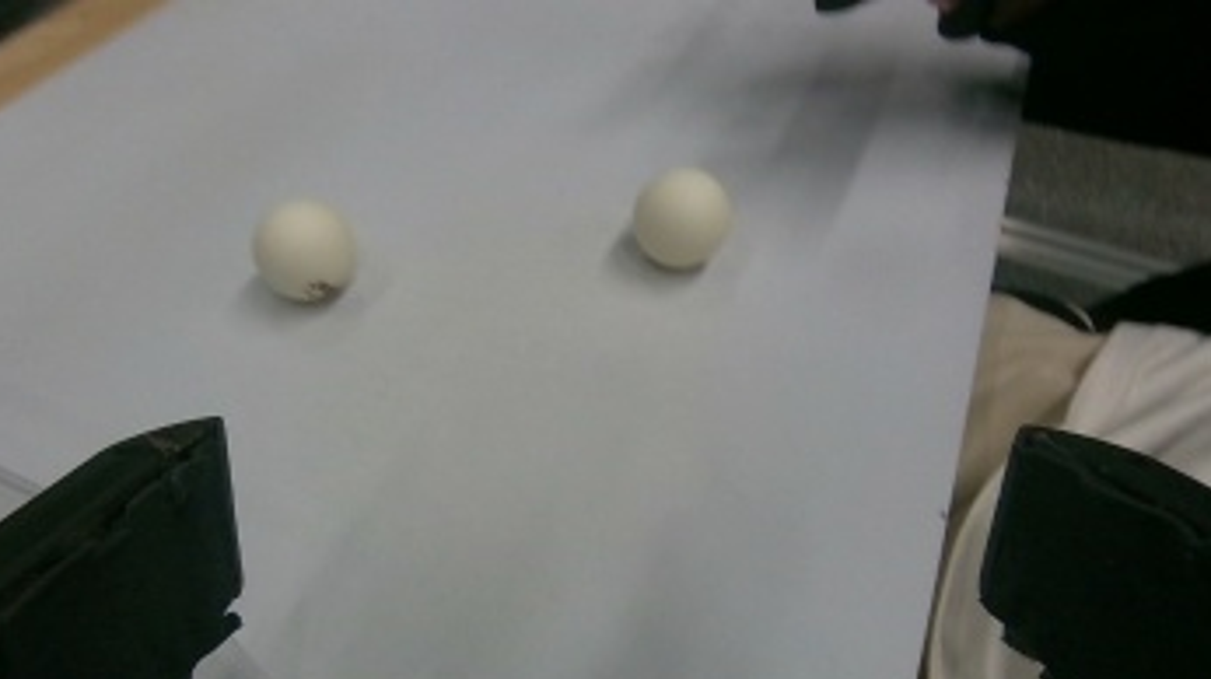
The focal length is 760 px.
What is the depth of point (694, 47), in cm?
44.2
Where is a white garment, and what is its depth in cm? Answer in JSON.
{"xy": [1181, 390], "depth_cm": 33.3}
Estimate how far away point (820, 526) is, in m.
0.26
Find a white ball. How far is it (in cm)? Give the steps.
Pixel: (680, 218)
Opposite edges: (682, 169), (682, 267)
Size in the image = 267 - 169 = 98 px
Real size: about 3.9 cm
Distance = focal length * real size / size in the image = 760 * 3.9 / 98 = 30.2 cm
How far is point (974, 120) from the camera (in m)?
0.39
